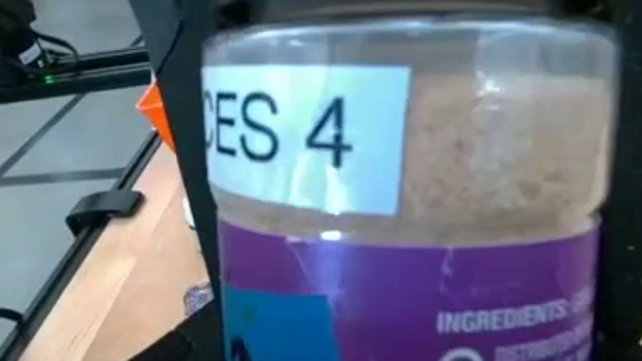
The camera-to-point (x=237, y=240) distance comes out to 6 cm.
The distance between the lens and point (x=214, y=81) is 6 cm.
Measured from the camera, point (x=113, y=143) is 239 cm away.
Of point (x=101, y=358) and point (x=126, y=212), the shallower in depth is point (x=101, y=358).
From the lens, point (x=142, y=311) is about 33 cm away.
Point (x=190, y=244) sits 38 cm from the camera.
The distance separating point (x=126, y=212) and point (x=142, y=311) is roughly 11 cm.
